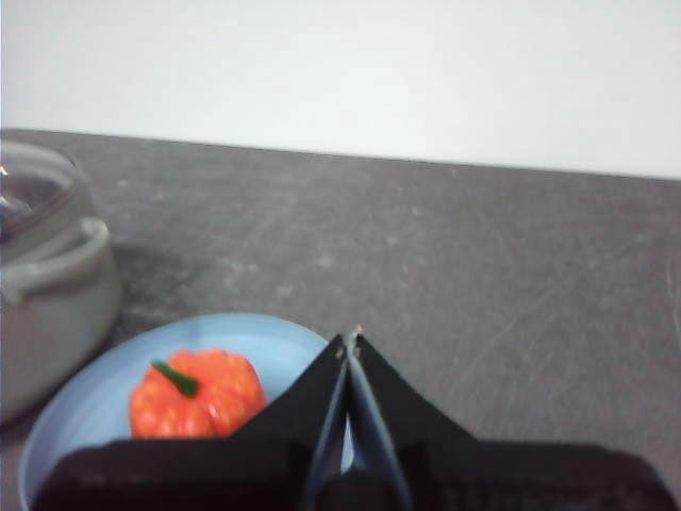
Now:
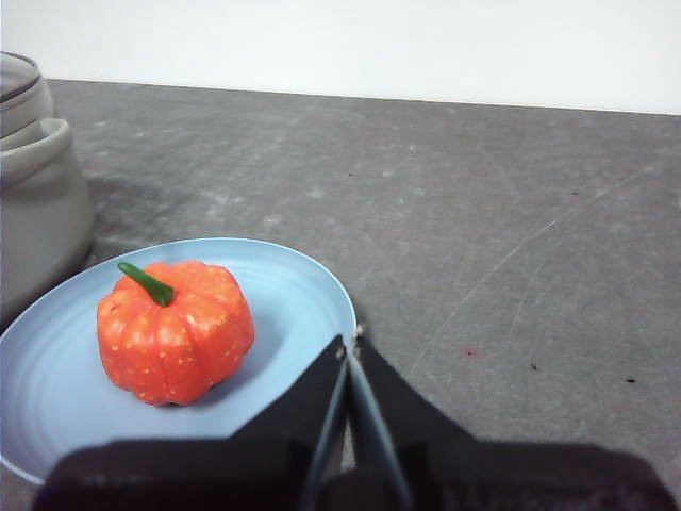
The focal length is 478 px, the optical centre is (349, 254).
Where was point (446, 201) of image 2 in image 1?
[447, 271]
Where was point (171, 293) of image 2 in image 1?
[196, 386]
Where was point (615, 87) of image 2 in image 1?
[609, 151]
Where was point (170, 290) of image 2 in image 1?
[195, 383]
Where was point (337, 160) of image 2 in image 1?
[345, 225]
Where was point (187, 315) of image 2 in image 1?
[211, 408]
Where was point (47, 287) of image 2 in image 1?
[80, 366]
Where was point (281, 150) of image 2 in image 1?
[292, 214]
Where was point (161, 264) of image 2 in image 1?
[186, 355]
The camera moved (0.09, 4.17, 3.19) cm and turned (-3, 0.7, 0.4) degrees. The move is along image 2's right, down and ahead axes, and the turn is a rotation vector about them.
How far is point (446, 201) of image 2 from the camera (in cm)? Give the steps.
In image 1: (447, 271)
Lens distortion: small
Without the rotation = (447, 271) rotated by (3, -0.7, -0.4) degrees = (441, 245)
Parallax in y = 245 − 201 = 44 px
Pixels from centre = 245 − 254 = -9 px
Depth = (focal length × move down − pixels from centre × move ahead) / parallax = (478 × 4.17 − (-9) × 3.19) / 44 = (1993.26 − (-28.71)) / 44 = 2021.97 / 44 = 46.0 cm
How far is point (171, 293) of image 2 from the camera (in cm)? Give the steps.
In image 1: (196, 386)
Lens distortion: small
Without the rotation = (196, 386) rotated by (3, -0.7, -0.4) degrees = (192, 361)
Parallax in y = 361 − 293 = 68 px
Pixels from centre = 361 − 254 = 107 px
Depth = (focal length × move down − pixels from centre × move ahead) / parallax = (478 × 4.17 − 107 × 3.19) / 68 = (1993.26 − 341.33) / 68 = 1651.93 / 68 = 24.3 cm
